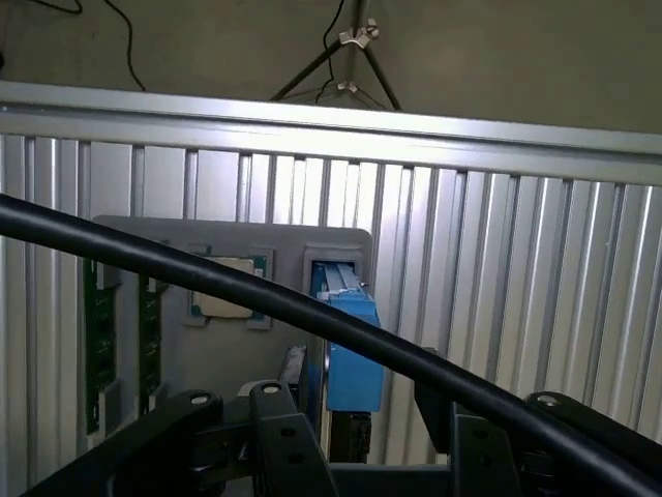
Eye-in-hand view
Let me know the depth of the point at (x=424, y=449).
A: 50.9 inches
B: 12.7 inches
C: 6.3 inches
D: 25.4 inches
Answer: B
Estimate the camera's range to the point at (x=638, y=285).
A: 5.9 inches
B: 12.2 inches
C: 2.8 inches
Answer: B
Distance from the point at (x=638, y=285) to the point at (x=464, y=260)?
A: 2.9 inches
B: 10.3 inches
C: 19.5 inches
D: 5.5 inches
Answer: D
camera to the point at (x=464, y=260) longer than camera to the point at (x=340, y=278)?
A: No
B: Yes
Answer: B
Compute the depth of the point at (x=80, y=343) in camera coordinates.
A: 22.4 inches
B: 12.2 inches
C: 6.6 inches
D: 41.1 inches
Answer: B
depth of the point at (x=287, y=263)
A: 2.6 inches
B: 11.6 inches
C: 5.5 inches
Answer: B
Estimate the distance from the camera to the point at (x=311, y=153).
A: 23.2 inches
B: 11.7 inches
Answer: B
